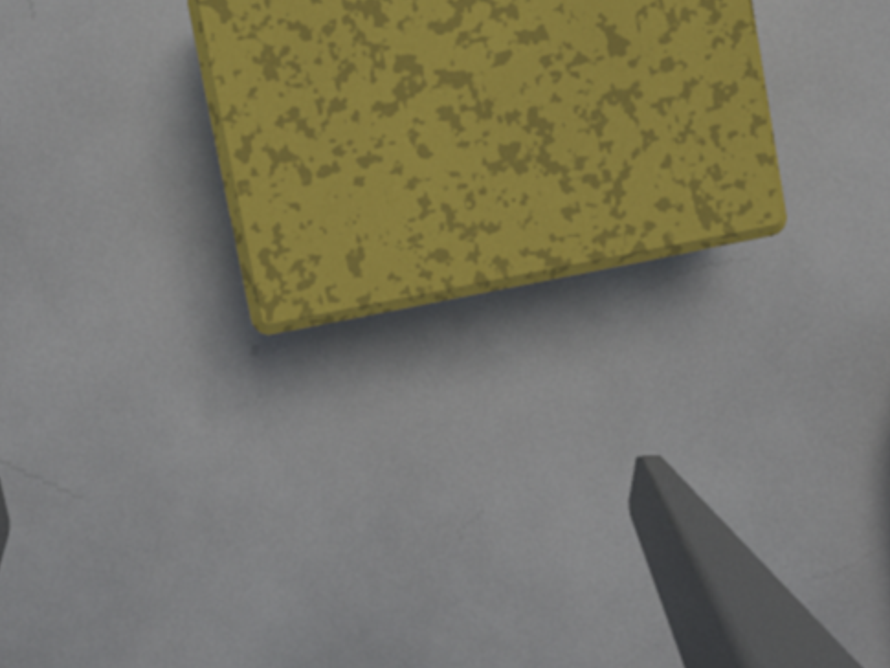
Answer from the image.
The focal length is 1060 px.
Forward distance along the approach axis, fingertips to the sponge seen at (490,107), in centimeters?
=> Approx. 6.5 centimeters.
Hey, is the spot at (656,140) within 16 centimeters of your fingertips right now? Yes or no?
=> Yes.
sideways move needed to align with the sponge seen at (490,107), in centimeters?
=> Right 2.9 centimeters.
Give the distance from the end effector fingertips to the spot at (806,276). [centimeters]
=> Approx. 12.2 centimeters.
